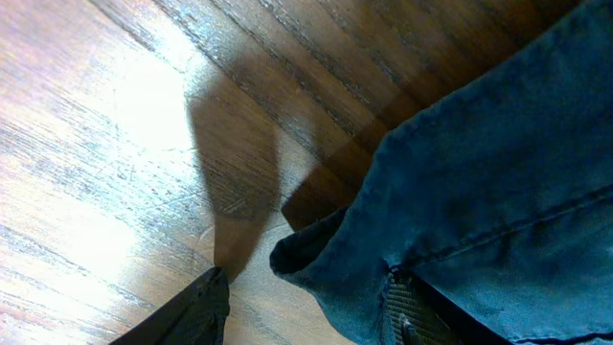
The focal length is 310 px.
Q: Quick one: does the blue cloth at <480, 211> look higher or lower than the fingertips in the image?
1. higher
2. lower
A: 1
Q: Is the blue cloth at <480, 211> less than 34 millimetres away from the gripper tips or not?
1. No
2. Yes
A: 1
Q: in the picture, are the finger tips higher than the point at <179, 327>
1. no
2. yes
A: 2
